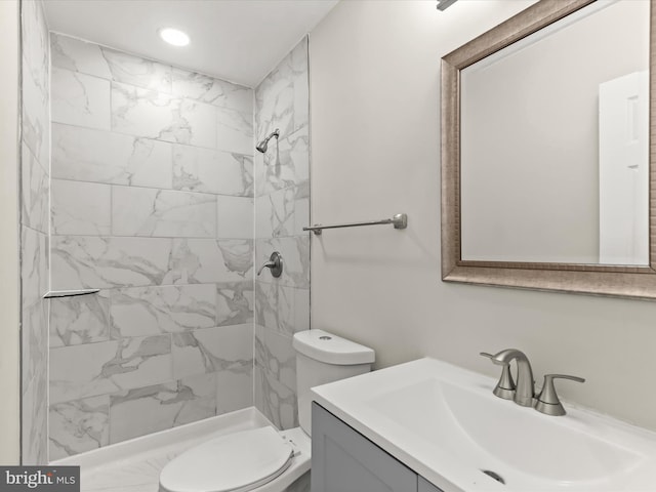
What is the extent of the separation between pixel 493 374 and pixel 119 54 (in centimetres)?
241

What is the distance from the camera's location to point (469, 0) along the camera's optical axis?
103 centimetres

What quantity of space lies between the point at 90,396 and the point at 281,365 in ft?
3.37

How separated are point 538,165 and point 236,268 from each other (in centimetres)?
188

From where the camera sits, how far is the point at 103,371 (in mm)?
1923

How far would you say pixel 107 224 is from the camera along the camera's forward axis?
194 cm

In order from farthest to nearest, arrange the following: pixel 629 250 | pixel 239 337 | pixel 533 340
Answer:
pixel 239 337 > pixel 533 340 > pixel 629 250

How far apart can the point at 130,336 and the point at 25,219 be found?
3.27 ft

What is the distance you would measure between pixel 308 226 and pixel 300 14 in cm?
101

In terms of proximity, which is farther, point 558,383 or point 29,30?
point 29,30

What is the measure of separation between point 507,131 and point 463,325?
0.56m

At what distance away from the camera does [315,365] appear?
142cm

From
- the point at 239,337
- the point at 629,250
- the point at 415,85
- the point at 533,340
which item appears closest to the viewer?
the point at 629,250

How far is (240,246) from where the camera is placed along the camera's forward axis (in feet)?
7.72

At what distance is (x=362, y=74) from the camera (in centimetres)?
144

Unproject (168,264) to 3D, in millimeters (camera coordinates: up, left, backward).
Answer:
(-114, 960, -2107)

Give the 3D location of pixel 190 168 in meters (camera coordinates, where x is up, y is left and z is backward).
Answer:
(0.48, 0.86, -2.18)

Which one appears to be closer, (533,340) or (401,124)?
(533,340)

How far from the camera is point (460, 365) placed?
41.5 inches

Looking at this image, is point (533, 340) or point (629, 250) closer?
point (629, 250)

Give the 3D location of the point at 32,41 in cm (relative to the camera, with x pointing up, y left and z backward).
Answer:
(78, 113, -134)

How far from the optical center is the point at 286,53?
201 cm

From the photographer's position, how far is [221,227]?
2.28 m
